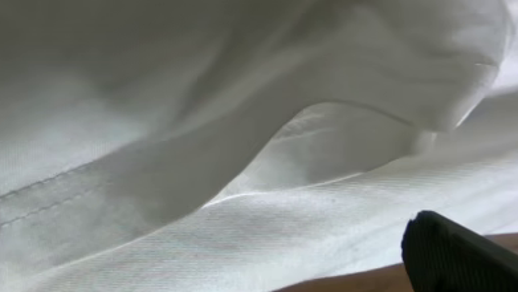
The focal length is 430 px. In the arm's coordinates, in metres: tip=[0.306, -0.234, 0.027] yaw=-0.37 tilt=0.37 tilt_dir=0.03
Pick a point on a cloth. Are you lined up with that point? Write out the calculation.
Cloth: pixel (72, 13)
Where the gripper would land: (167, 180)
Error right in the picture ≈ -0.021 m
Error up in the picture ≈ 0.046 m
Picture right, in the arm's axes = (cos(yaw), sin(yaw)) = (cos(-0.37), sin(-0.37)) = (0.932, -0.362)
Picture up, in the arm's axes = (-sin(yaw), cos(yaw)) = (0.362, 0.932)
Move = error right × picture right + error up × picture up = -0.021 × (0.932, -0.362) + 0.046 × (0.362, 0.932) = (-0.003, 0.050) m
Target = tip + move = (0.306, -0.234) + (-0.003, 0.050) = (0.303, -0.184) m
Length of the move = √((-0.003)² + 0.050²) = 0.050 m
Lined up (within 0.02 m)? 0.050 ≥ 0.02, so no
